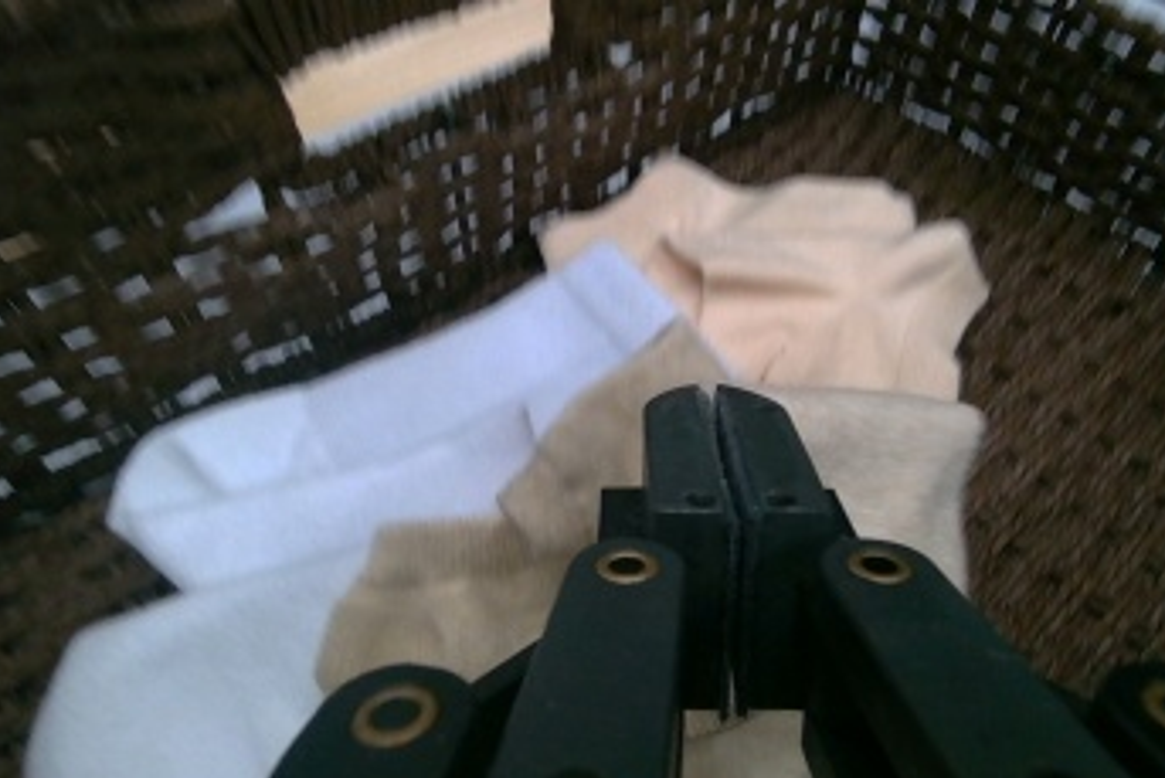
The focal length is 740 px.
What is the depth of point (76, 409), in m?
0.177
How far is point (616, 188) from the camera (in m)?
0.258
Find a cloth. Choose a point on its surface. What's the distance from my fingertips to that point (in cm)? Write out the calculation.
Where the fingertips would meet: at (695, 456), depth ~ 11.4 cm
Cloth: at (830, 293), depth ~ 21.4 cm
Ahead = object depth - fingertip depth = 21.4 - 11.4 = 10.0 cm
Right of the fingertips ~ 4.8 cm
Down from the fingertips ~ -4.1 cm
Distance = sqrt(ahead**2 + right**2 + down**2) = sqrt(10.0**2 + 4.8**2 + (-4.1)**2) = 11.8 cm
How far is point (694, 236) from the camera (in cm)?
22.2
